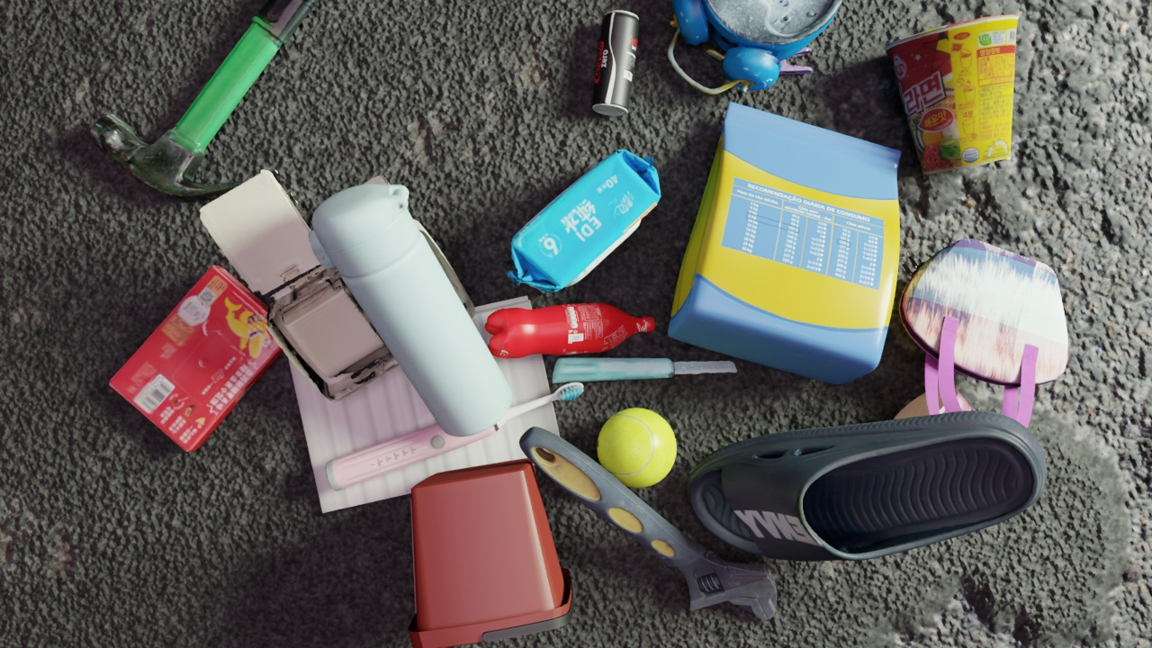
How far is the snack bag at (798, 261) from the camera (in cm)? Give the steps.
Opposite edges: (831, 131), (766, 366)
Real size parallel to the image plane ≈ 19.9 cm
Apparent size = √((831 − 766)² + (366 − 131)²) = 244 px
Focal length ≈ 830 px
Depth = focal length × real size ÷ apparent size = 830 × 19.9 ÷ 244 = 67.7 cm
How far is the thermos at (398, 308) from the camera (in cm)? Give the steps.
Opposite edges: (347, 188), (476, 434)
Real size parallel to the image plane ≈ 20.8 cm
Apparent size = √((476 − 347)² + (434 − 188)²) = 278 px
Depth = focal length × real size ÷ apparent size = 830 × 20.8 ÷ 278 = 62.1 cm
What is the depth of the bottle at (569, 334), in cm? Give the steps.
Opposite edges: (486, 331), (655, 321)
Real size parallel to the image plane ≈ 14.1 cm
Apparent size = √((655 − 486)² + (331 − 321)²) = 169 px
Depth = focal length × real size ÷ apparent size = 830 × 14.1 ÷ 169 = 69.2 cm
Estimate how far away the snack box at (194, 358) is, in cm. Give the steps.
Opposite edges: (259, 299), (150, 421)
Real size parallel to the image plane ≈ 13.7 cm
Apparent size = √((259 − 150)² + (421 − 299)²) = 164 px
Depth = focal length × real size ÷ apparent size = 830 × 13.7 ÷ 164 = 69.3 cm
